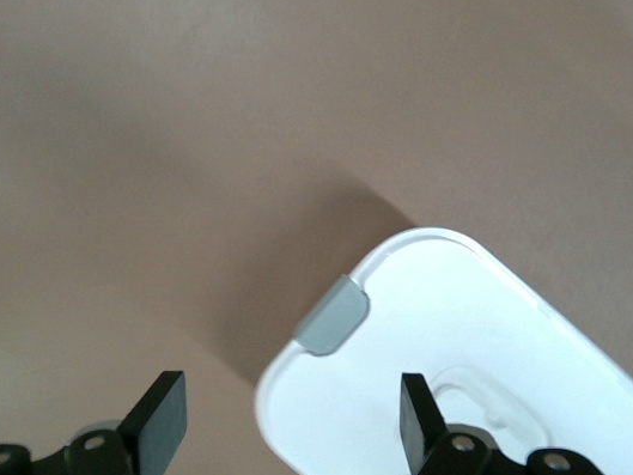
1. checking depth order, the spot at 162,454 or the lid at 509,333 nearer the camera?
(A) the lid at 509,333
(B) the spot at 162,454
B
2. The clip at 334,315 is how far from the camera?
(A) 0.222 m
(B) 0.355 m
B
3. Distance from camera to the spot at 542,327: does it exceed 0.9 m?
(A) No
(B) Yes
A
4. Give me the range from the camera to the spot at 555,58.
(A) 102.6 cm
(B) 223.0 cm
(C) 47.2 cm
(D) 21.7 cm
C
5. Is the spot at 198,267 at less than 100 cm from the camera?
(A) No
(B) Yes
B
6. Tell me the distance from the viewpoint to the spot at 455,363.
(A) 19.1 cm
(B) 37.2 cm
B
